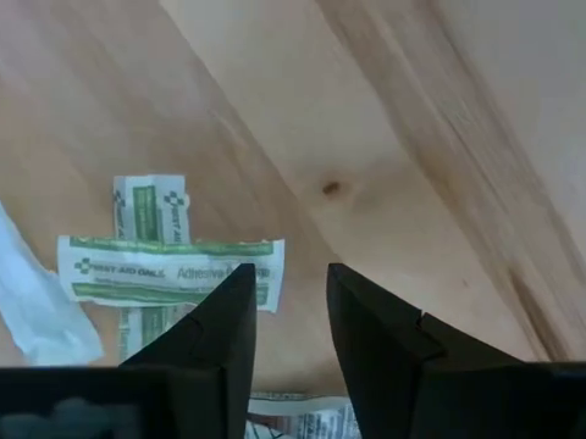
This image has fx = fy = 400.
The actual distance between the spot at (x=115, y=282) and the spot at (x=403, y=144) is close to 8.7 cm.
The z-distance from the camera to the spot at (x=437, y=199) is 11.3 cm.
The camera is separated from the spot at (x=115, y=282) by 10.6 cm.
